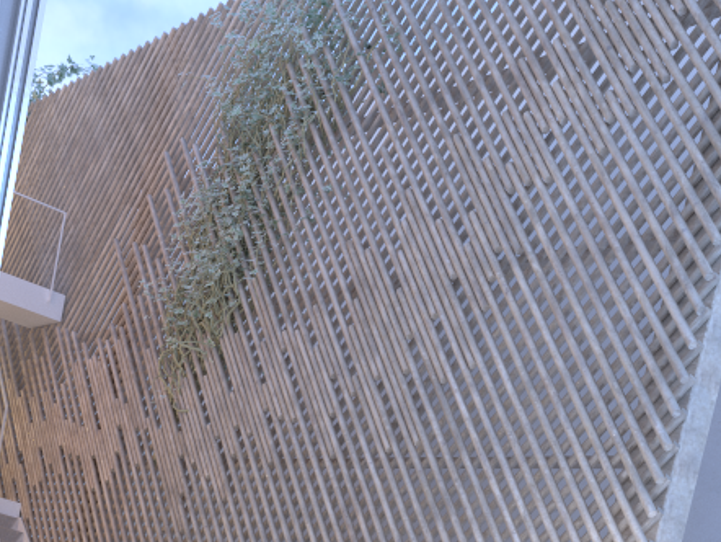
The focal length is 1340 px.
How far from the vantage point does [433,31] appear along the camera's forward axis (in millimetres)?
6754

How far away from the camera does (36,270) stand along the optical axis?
10160mm

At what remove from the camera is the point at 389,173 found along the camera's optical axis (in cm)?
670

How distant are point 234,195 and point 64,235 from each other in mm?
2379

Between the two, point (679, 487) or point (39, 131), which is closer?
point (679, 487)

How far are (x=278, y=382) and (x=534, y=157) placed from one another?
1774 millimetres

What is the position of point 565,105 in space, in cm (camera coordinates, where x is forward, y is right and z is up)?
(580, 78, 57)

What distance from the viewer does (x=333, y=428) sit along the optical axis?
6.43 m

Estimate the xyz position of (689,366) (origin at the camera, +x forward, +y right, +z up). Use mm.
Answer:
(4874, 1116, -282)

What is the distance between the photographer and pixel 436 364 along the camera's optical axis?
592 cm

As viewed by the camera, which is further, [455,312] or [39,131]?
[39,131]

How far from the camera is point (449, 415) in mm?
5731

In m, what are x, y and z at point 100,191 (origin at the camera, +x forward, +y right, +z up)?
(9.59, -1.61, 0.42)

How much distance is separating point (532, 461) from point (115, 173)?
4.81 meters

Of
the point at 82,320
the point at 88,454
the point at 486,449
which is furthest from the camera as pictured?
the point at 82,320

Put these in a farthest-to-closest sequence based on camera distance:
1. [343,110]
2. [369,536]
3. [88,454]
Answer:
[88,454] > [343,110] > [369,536]

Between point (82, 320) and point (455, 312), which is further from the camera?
point (82, 320)

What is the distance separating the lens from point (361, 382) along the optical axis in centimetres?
634

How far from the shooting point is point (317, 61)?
7.55 metres

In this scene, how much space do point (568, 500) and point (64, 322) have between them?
410cm

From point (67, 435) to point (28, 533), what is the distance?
71 cm

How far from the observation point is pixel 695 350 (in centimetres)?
484

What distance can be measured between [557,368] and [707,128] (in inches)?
36.5
